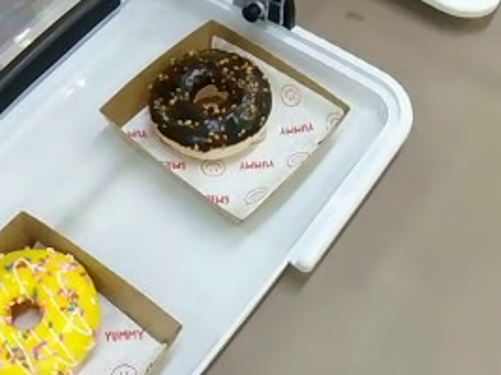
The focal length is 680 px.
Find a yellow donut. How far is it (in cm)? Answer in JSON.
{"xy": [47, 280], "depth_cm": 43.3}
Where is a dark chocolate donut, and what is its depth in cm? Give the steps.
Location: (211, 124)
Opposite edges: (155, 121), (265, 79)
Size in pixels = √((265 - 155)² + (121 - 79)²) = 118 px
Physical size ≈ 9.1 cm
Distance = focal length × physical size / size in pixels = 680 × 9.1 / 118 = 52.4 cm
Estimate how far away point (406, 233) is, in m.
0.477
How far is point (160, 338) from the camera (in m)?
0.443
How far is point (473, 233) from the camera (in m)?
0.474
